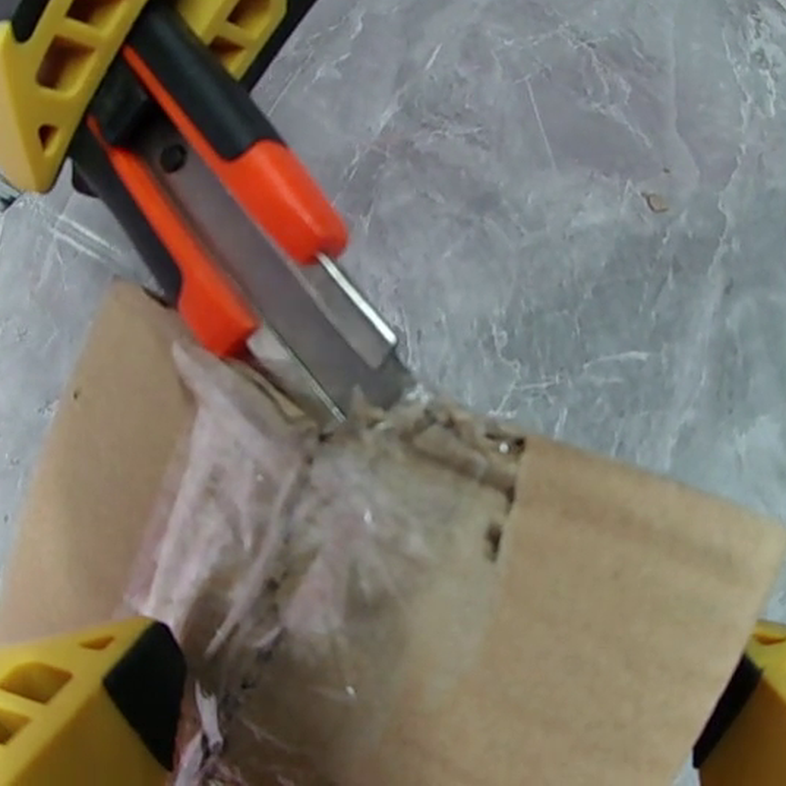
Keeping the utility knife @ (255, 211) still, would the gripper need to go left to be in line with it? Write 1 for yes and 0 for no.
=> 1
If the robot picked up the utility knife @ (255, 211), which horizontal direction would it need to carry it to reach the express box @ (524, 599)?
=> right
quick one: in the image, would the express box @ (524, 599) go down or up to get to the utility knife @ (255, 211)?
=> up
